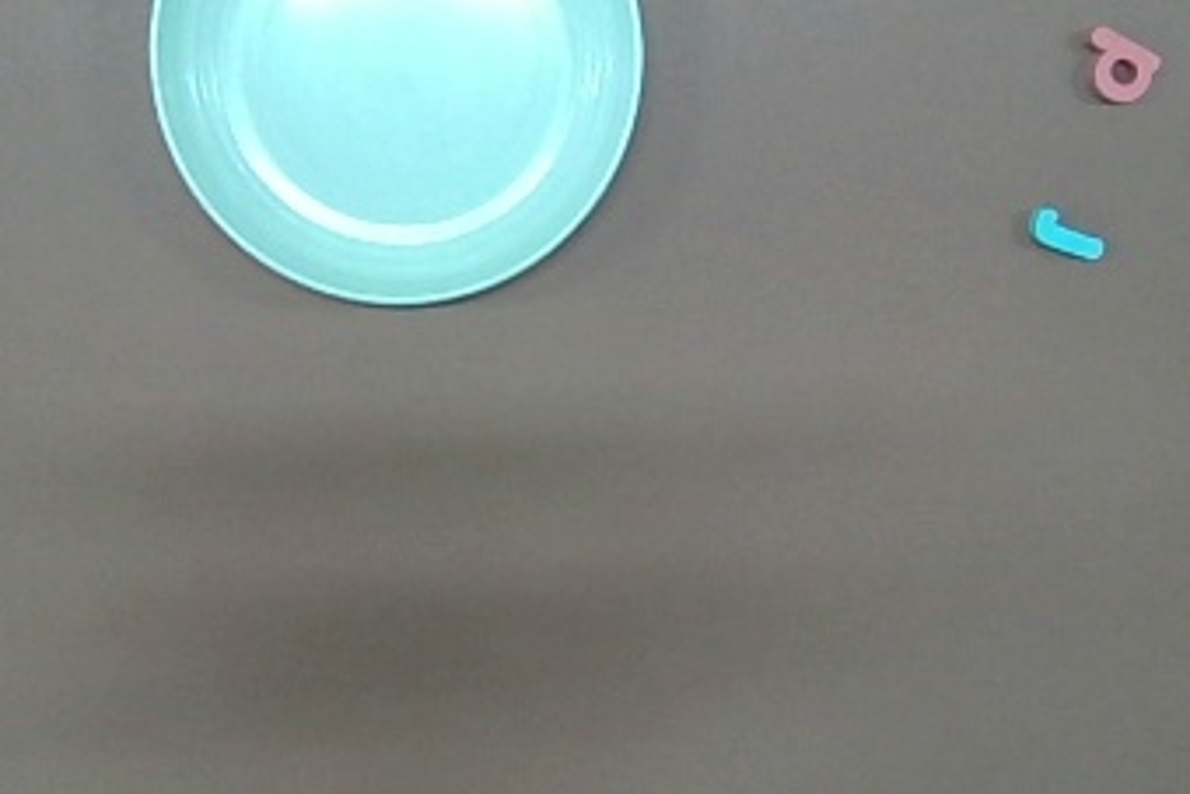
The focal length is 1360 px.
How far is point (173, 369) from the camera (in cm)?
58.7
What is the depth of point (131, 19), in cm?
56.2
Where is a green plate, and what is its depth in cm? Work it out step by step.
Pixel: (397, 50)
Opposite edges: (148, 54), (645, 54)
Apparent size = 645 - 148 = 497 px
True size ~ 19.8 cm
Distance = focal length * true size / apparent size = 1360 * 19.8 / 497 = 54.2 cm
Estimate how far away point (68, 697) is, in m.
0.61
